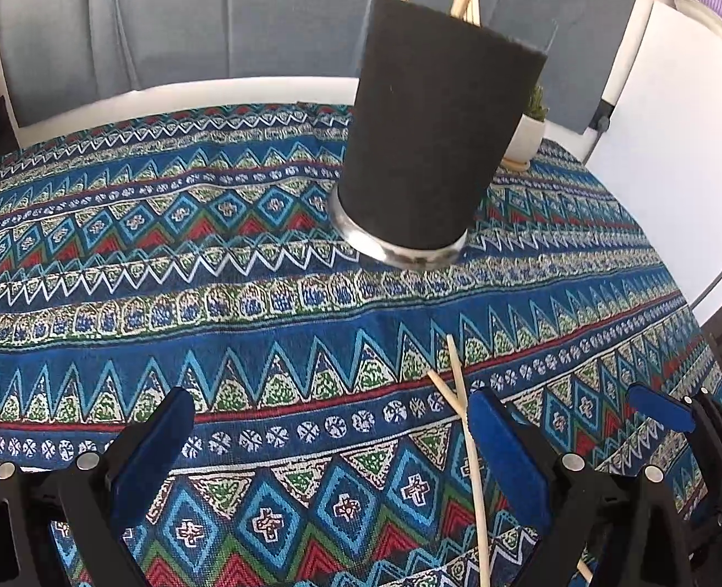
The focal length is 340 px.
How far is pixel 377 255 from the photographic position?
23.3 cm

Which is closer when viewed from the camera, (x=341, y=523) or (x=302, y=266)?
(x=341, y=523)

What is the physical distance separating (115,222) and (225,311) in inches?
5.04

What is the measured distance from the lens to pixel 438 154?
0.571 ft

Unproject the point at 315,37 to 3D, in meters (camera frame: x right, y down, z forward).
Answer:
(-0.055, -0.366, 0.383)

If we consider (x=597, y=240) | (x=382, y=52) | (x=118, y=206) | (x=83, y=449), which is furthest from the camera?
(x=597, y=240)

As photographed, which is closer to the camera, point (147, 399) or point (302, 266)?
point (147, 399)

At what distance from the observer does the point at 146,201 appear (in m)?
0.226

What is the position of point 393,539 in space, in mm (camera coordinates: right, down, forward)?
(18, 115, 129)

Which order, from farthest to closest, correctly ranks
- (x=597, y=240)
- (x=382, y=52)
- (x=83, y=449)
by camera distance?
(x=597, y=240) → (x=382, y=52) → (x=83, y=449)

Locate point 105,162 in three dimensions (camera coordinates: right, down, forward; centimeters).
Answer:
(-25.0, -13.3, 24.8)

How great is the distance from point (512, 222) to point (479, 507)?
0.256m

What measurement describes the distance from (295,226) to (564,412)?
228 mm

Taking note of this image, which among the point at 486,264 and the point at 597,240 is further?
the point at 597,240

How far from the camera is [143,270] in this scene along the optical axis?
188 millimetres

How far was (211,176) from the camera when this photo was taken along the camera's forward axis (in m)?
0.251

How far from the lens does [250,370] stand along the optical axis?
16.7cm

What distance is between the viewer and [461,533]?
0.135m

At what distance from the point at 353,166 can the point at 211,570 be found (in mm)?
242

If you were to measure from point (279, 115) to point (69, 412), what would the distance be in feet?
1.134

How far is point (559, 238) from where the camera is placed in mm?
312

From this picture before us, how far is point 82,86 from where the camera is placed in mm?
300

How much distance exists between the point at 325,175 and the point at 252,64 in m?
0.282
